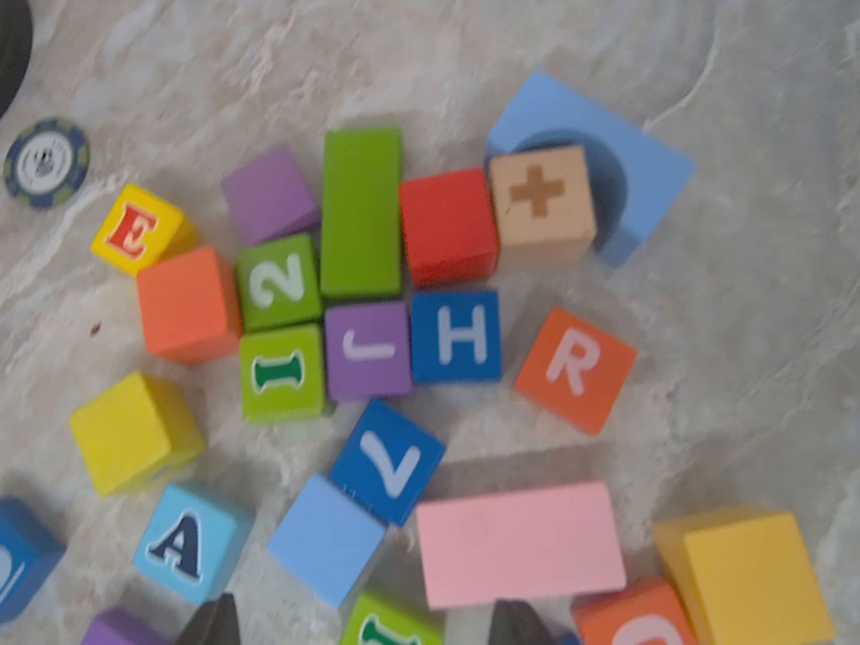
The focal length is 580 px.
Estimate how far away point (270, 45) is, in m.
0.259
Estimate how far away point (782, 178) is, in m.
0.209
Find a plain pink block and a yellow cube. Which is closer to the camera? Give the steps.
Plain pink block: pixel (533, 544), depth ≈ 18.1 cm
Yellow cube: pixel (733, 555), depth ≈ 15.9 cm
Compare the depths: 15.9 < 18.1
Closer to the camera: yellow cube
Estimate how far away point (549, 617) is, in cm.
19.0
